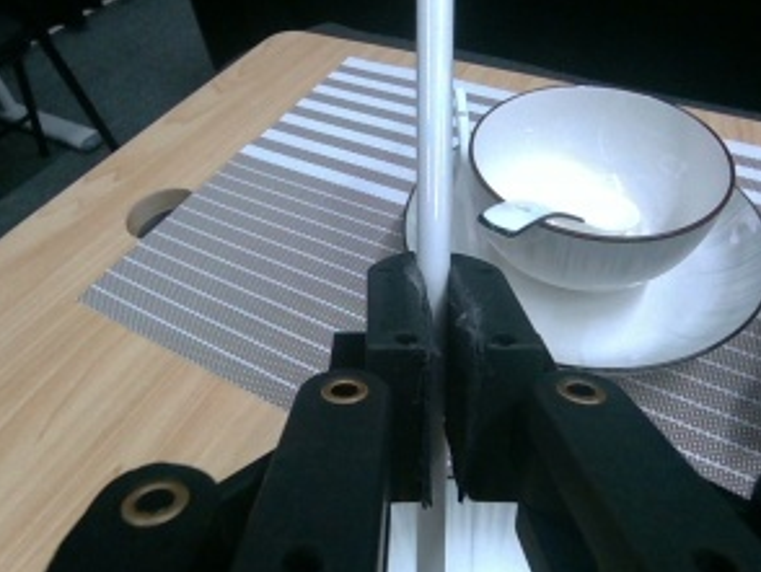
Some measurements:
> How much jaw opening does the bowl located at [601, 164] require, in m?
approx. 0.109 metres
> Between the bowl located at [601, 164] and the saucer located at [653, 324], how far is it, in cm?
approx. 8.7 centimetres
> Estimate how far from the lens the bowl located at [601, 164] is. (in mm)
approx. 293 millimetres
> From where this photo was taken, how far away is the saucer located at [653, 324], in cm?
approx. 26.9 centimetres
